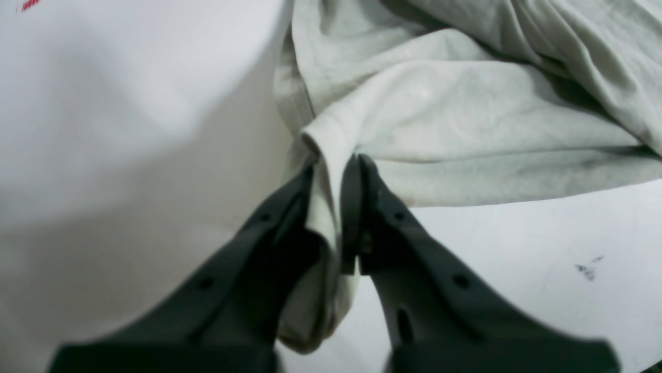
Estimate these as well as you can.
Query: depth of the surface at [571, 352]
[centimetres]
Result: ~3.9 centimetres
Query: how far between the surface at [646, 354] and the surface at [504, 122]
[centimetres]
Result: ~19.9 centimetres
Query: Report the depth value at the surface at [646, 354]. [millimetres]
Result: ~193 millimetres
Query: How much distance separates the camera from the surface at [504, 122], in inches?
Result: ~6.6 inches
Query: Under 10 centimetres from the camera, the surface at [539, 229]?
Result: no
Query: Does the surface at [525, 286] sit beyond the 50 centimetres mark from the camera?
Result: no
